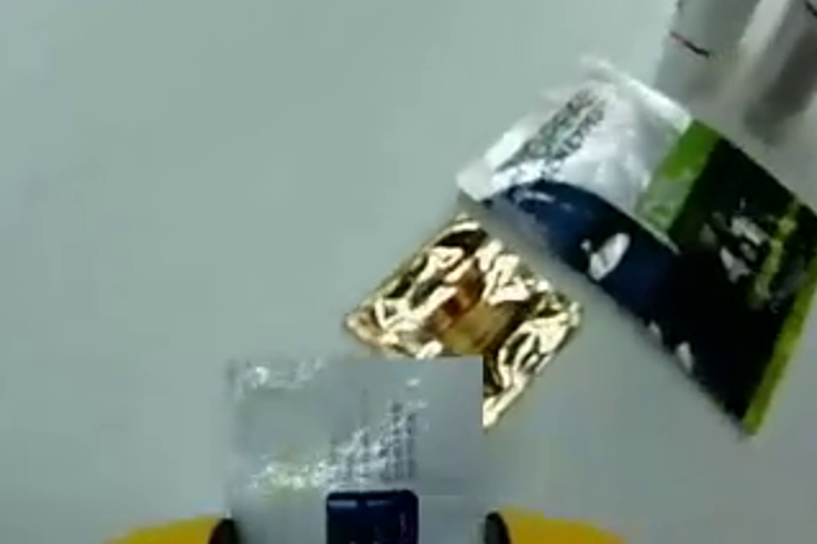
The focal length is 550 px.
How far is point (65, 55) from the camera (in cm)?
28.9
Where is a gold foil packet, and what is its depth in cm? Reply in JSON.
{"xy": [461, 298], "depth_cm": 19.8}
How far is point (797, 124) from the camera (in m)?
0.227
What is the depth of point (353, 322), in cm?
19.8
